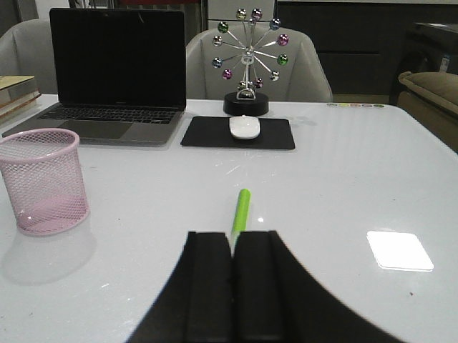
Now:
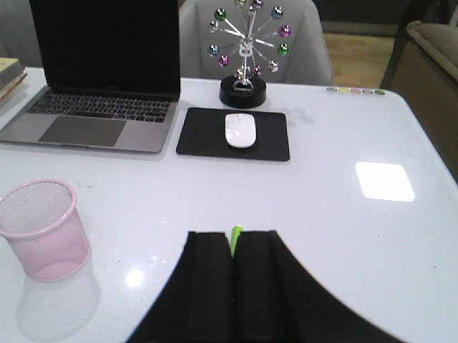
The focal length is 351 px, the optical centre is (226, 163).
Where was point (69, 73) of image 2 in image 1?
[81, 90]
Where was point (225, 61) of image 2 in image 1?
[228, 74]
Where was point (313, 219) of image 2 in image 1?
[323, 190]
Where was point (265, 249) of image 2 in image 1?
on the gripper
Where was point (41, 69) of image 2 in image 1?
[55, 94]
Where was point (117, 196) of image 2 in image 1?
[119, 174]
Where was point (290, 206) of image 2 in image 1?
[297, 181]
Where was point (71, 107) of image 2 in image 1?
[80, 115]
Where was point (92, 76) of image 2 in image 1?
[102, 91]
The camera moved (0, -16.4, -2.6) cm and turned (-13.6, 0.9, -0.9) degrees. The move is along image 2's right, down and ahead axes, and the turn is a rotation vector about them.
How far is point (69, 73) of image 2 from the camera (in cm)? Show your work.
Match in image 1: (81, 90)
Lens distortion: small
With the camera's turn undone = (81, 90) rotated by (13.6, -0.9, 0.9) degrees = (64, -7)
Parallax in y = -7 − 73 = -80 px
Pixels from centre = -7 − 163 = -170 px
Depth = (focal length × move down − pixels from centre × move ahead) ÷ parallax = (351 × (-16.4) − (-170) × (-2.6)) ÷ (-80) = (-5756.4 − 442) ÷ (-80) = -6198.4 ÷ (-80) = 77.5 cm
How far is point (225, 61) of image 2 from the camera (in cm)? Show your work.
Match in image 1: (228, 74)
Lens distortion: small
With the camera's turn undone = (228, 74) rotated by (13.6, -0.9, 0.9) degrees = (225, -22)
Parallax in y = -22 − 61 = -83 px
Pixels from centre = -22 − 163 = -185 px
Depth = (focal length × move down − pixels from centre × move ahead) ÷ parallax = (351 × (-16.4) − (-185) × (-2.6)) ÷ (-83) = (-5756.4 − 481) ÷ (-83) = -6237.4 ÷ (-83) = 75.1 cm
